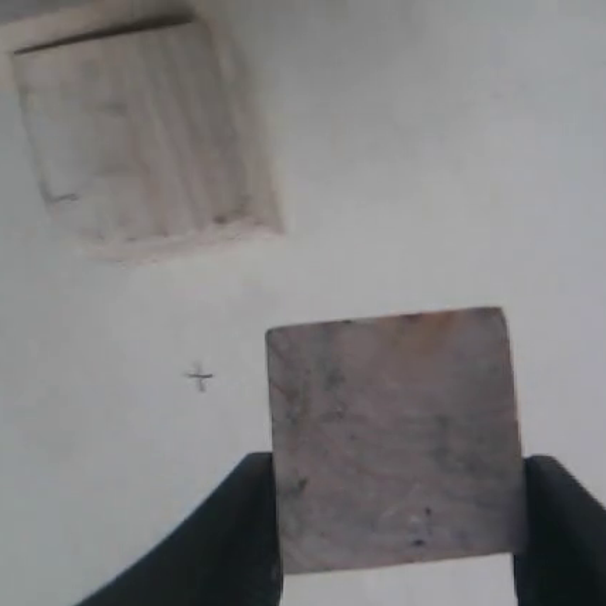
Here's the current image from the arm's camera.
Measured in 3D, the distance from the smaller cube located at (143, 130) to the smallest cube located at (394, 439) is 4 inches.
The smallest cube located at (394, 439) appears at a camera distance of 4 inches.
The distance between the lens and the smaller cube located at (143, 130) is 6 inches.
